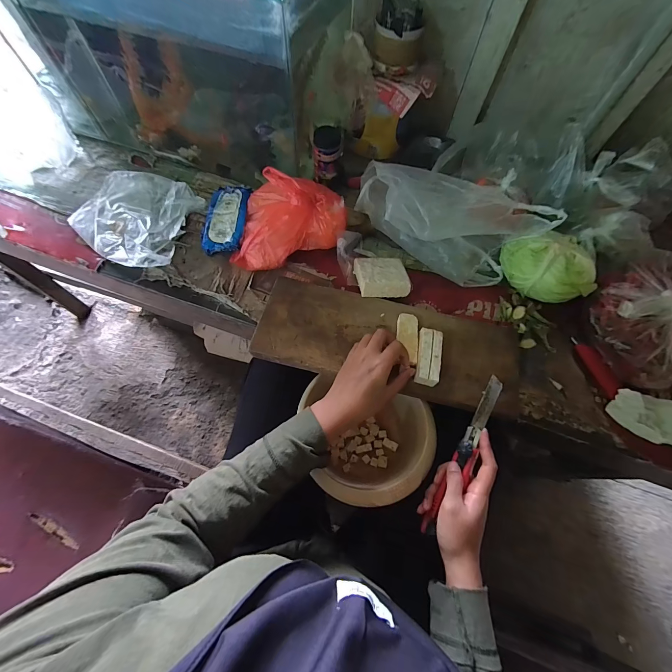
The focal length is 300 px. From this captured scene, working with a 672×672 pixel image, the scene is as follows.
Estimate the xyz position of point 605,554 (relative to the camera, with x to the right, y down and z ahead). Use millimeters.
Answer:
(825, 669, 914)

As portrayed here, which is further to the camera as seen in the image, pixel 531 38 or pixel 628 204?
pixel 531 38

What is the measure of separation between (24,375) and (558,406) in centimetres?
169.8

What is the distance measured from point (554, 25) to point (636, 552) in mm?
1409

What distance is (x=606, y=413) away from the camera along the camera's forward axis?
0.48m

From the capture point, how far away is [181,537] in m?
0.30

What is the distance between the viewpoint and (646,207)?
0.53 metres

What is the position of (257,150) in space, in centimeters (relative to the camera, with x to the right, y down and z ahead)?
(-17.1, -40.2, 64.8)

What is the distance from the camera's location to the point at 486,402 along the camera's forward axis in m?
0.42

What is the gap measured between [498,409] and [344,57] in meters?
0.68

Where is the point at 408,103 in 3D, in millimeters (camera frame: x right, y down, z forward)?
(141, -449, 579)

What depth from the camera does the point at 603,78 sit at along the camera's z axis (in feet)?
1.91

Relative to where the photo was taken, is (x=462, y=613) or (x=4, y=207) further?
(x=4, y=207)

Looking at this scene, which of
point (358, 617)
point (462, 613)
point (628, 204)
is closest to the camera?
point (358, 617)

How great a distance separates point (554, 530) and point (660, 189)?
0.99 metres

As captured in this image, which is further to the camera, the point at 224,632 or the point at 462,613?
the point at 462,613

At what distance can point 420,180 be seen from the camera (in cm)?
52.4

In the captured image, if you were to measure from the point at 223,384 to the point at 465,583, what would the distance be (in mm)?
1001

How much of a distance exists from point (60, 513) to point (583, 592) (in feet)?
4.58

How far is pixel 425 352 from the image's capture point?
1.468 ft

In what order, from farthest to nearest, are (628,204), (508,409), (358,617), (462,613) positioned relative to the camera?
(628,204)
(508,409)
(462,613)
(358,617)

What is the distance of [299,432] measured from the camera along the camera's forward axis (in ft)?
1.24

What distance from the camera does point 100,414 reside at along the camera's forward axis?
3.601 feet
